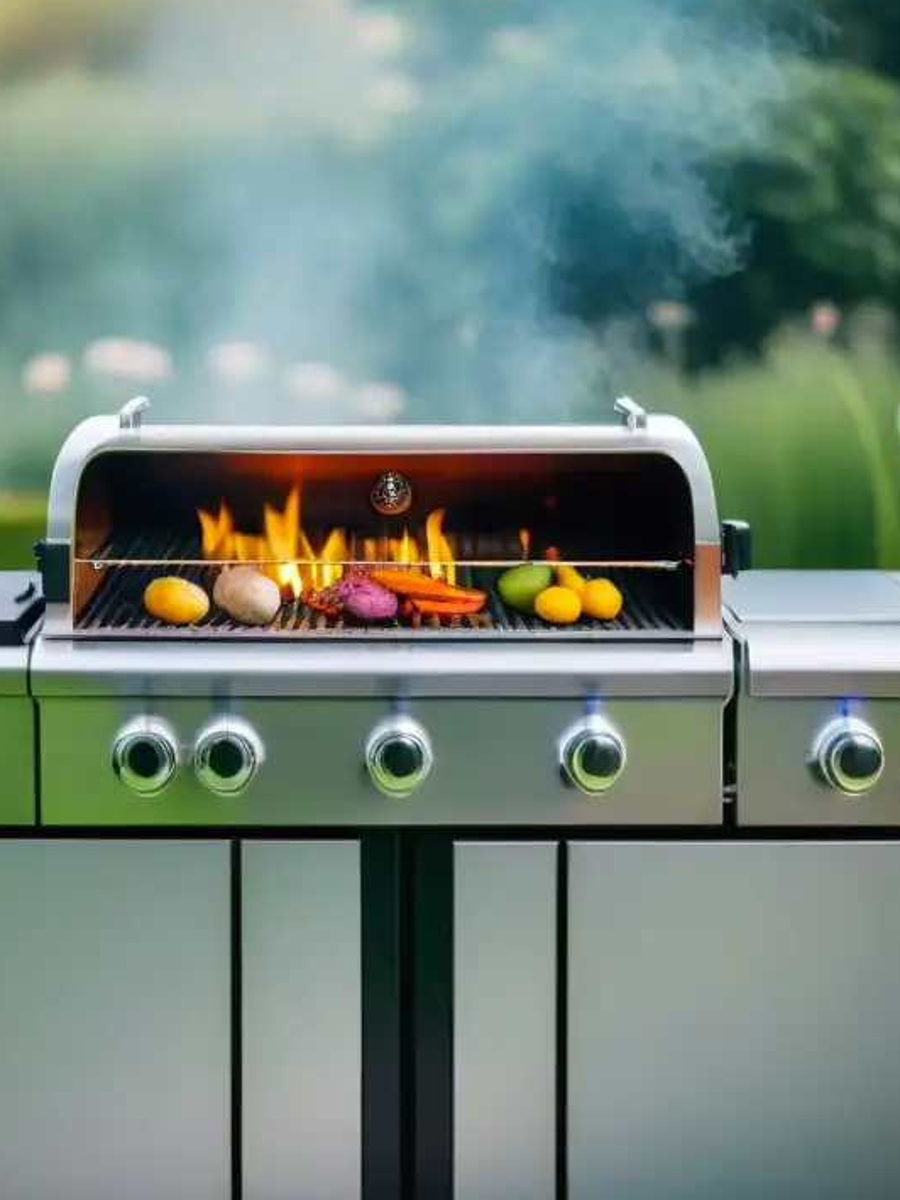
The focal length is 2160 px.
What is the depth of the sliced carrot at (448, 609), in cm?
357.6
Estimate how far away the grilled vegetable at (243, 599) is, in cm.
357.4
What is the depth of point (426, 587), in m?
3.617
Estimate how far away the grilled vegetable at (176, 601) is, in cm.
354.7
